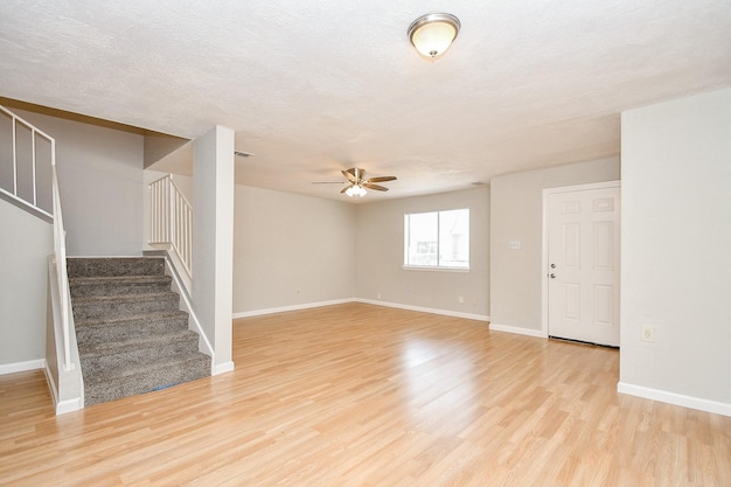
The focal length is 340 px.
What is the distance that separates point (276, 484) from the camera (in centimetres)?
184

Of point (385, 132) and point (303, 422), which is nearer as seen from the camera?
point (303, 422)

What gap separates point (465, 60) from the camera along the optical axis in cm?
219

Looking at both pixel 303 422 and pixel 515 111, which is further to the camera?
pixel 515 111

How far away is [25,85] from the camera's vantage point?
258cm

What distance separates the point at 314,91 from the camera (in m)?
2.66

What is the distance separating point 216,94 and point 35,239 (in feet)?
8.94

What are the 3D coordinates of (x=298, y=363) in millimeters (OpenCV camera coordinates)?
(-747, 1337, 3817)

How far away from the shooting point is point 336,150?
4186mm

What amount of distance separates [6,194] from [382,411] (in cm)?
426

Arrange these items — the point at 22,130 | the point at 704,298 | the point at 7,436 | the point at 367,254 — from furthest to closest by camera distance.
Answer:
1. the point at 367,254
2. the point at 22,130
3. the point at 704,298
4. the point at 7,436

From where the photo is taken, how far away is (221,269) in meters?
3.49

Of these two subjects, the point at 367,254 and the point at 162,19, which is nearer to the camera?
the point at 162,19

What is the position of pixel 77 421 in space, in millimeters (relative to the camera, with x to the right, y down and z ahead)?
(-2094, 1290, 2502)

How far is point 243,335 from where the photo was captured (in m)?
5.04

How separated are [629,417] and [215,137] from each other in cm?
437

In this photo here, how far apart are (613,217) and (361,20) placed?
4247 mm

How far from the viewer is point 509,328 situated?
5.36 metres

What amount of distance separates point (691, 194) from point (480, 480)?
2784 mm

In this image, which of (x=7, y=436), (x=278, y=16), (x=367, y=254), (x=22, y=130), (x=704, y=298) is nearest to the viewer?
(x=278, y=16)

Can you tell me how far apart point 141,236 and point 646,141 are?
6.42 meters

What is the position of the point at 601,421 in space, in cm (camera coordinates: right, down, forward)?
(176, 132, 255)

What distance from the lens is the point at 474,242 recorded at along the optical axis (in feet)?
21.3
